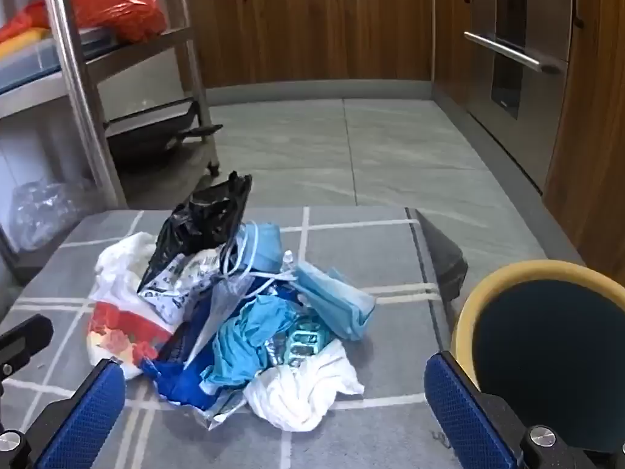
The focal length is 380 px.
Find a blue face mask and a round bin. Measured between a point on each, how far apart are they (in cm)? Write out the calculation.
Blue face mask: at (344, 308), depth ~ 30.2 cm
Round bin: at (554, 338), depth ~ 34.5 cm
Difference in the image plane ~ 27.6 cm
Depth difference = 34.5 - 30.2 = 4.3 cm
Distance = sqrt(difference in the image plane**2 + depth difference**2) = sqrt(27.6**2 + 4.3**2) = 27.9 cm
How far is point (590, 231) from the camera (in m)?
0.511
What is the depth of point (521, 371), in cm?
38.8
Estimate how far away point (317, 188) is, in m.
1.011
